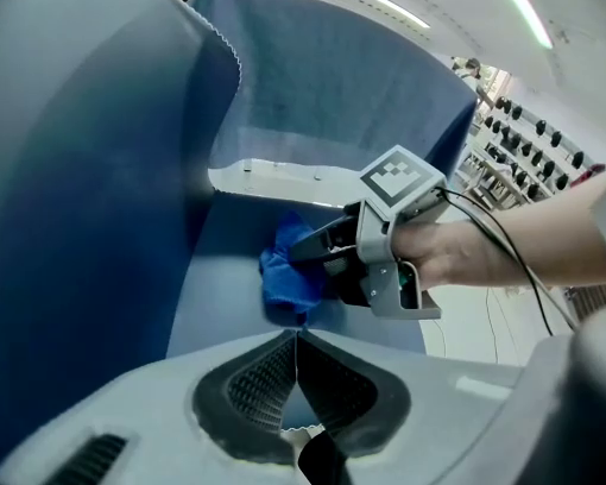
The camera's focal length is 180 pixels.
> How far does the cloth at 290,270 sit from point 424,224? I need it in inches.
6.3 in.
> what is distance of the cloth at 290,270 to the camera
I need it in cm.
22.8 cm.
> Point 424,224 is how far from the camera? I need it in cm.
15.5 cm.
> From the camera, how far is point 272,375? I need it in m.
0.080 m.
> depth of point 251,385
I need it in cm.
6.4 cm.
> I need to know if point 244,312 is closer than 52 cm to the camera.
Yes.
